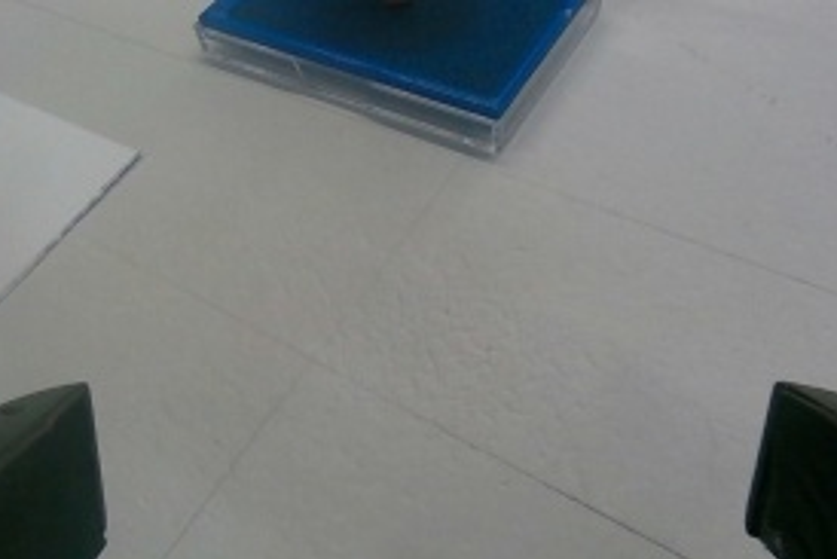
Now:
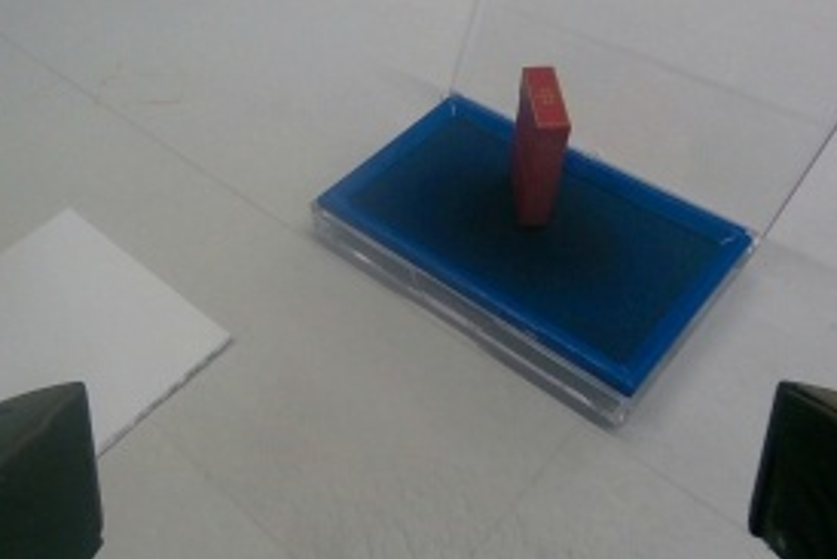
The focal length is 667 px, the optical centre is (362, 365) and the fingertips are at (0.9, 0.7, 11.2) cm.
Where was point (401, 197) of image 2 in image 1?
[280, 1]
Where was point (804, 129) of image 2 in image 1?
out of view
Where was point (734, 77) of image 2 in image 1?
out of view
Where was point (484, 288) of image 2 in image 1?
[362, 59]
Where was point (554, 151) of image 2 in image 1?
out of view
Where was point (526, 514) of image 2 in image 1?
[421, 236]
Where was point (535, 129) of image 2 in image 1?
out of view
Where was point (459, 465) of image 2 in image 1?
[358, 212]
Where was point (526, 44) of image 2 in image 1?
out of view
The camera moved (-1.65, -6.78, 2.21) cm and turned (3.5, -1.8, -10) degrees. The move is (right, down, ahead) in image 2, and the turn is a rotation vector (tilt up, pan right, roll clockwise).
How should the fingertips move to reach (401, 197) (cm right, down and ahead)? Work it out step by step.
Same point in image 1: (280, 1)
Lens distortion: small
With the camera's turn undone = (280, 1) rotated by (-3.5, 1.8, 10) degrees = (362, 46)
Parallax in y = 46 - 197 = -151 px
Pixels from centre = 46 - 365 = -319 px
Depth = (focal length × move down - pixels from centre × move ahead) / parallax = (667 × (-6.78) - (-319) × 2.21) / (-151) = (-4522.26 - (-704.99)) / (-151) = -3817.27 / (-151) = 25.3 cm
Right of the camera = (x - centre x) × depth / focal length = (401 - 362) × 25.3 / 667 = 1.5 cm
Down from the camera = (y - centre y) × depth / focal length = (197 - 365) × 25.3 / 667 = -6.4 cm
From the fingertips = (right, down, depth) - fingertips = (1.5, -6.4, 25.3) - (0.9, 0.7, 11.2) = (0.6, -7.1, 14.1) cm
Would closing now pinch that exact spot? no
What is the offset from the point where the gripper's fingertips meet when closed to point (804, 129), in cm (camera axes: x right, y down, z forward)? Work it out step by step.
Same point in image 1: out of view, so can't triangulate
Estimated depth ≈ 21.8 cm
Right of the camera ≈ 14.6 cm
Down from the camera ≈ -7.8 cm
From the fingertips = (right, down, depth) - fingertips = (14.6, -7.8, 21.8) - (0.9, 0.7, 11.2) = (13.7, -8.5, 10.6) cm
Would closing now pinch that exact spot? no
